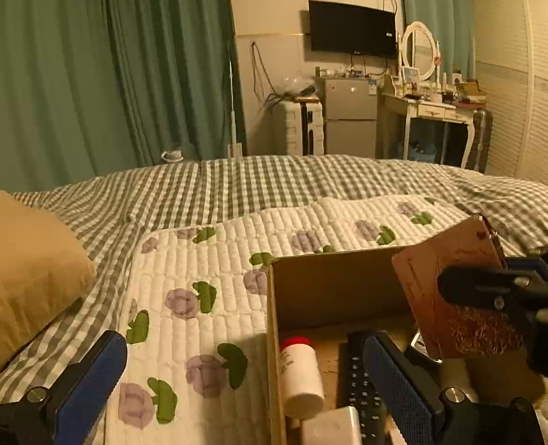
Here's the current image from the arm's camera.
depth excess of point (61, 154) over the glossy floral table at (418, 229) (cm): Not in view
range to the red cap (cm): 25.5
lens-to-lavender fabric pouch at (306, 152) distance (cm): Not in this picture
